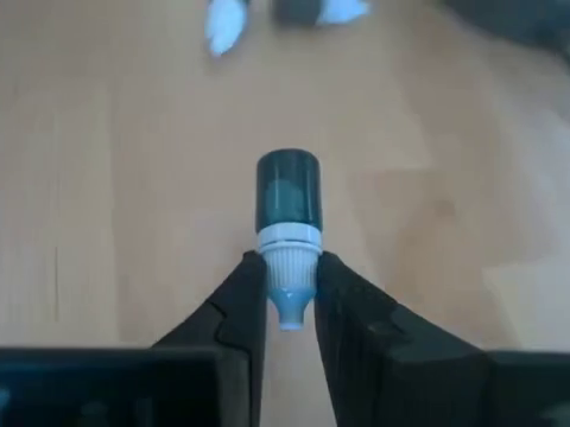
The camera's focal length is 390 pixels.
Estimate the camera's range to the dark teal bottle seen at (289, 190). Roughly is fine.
The camera is 0.10 m from the dark teal bottle seen at (289, 190).
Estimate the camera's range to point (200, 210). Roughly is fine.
The camera is 0.14 m from point (200, 210).
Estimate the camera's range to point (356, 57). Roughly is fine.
The camera is 0.20 m from point (356, 57).
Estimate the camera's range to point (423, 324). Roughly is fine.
The camera is 0.07 m from point (423, 324).
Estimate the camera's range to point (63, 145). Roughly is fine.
The camera is 0.14 m from point (63, 145).
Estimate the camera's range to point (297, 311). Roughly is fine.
The camera is 0.09 m from point (297, 311).
